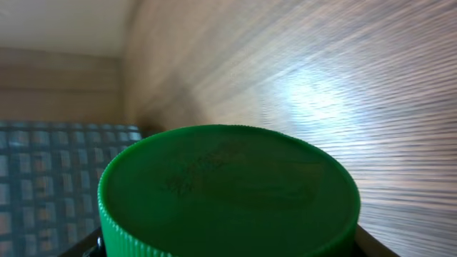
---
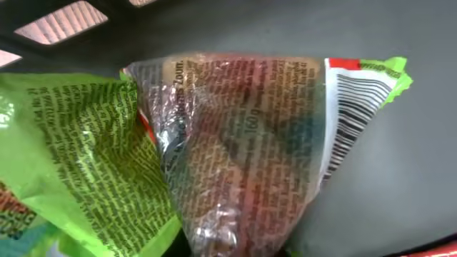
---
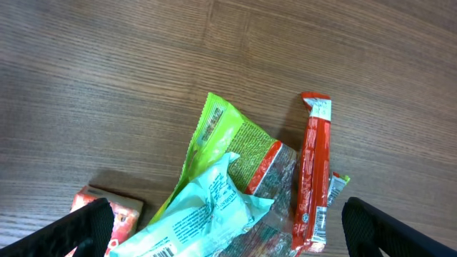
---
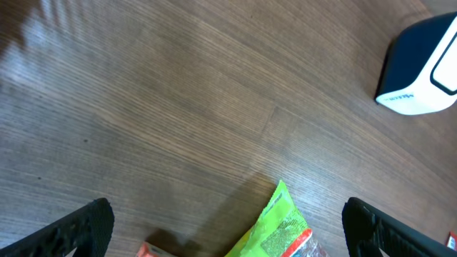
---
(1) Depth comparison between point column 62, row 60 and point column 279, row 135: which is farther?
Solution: Point column 279, row 135
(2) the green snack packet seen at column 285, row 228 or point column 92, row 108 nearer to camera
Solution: Point column 92, row 108
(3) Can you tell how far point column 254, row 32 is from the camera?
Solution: Roughly 10.3 inches
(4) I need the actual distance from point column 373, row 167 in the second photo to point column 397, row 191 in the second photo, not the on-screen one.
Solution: Roughly 0.6 inches
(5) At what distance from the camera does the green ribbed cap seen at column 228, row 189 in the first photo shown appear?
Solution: Roughly 2.6 inches
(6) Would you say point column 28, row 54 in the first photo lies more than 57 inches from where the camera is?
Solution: Nope
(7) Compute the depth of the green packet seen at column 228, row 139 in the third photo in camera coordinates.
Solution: Roughly 8.3 inches
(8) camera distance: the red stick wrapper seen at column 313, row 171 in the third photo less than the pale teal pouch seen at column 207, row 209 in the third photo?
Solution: Nope
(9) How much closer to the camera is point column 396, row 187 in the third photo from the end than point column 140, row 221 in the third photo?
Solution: 4.6 inches
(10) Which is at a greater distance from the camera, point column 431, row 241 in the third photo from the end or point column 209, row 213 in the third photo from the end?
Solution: Point column 431, row 241 in the third photo from the end
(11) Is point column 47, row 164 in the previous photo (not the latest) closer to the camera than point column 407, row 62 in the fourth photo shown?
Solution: Yep
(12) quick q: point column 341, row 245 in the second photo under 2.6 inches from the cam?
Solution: Nope
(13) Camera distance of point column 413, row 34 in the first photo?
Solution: Roughly 4.9 inches
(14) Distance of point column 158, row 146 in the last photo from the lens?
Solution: Roughly 8.9 inches
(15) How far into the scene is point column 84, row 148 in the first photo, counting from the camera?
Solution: Roughly 14.1 inches
